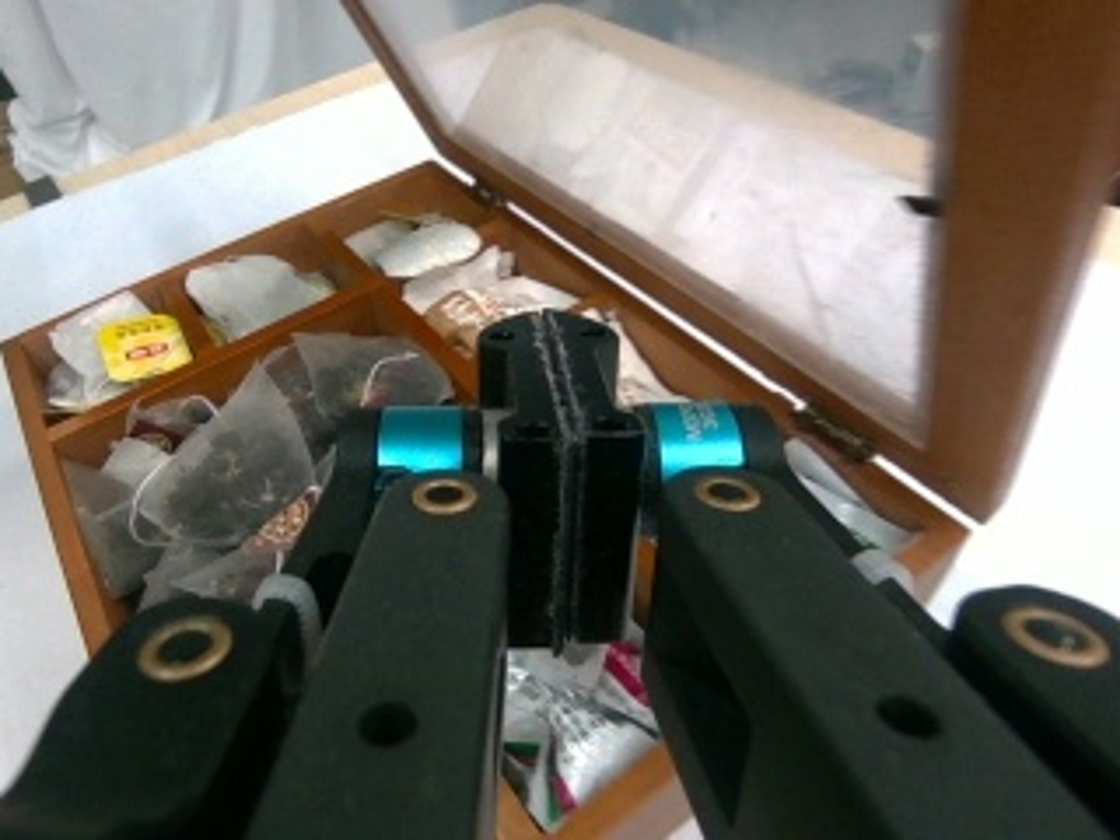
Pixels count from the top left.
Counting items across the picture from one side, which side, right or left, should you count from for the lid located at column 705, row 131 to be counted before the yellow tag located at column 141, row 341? right
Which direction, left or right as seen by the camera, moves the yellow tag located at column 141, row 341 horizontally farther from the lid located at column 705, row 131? left
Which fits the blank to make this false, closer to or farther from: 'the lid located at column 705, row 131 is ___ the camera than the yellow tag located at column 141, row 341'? farther from
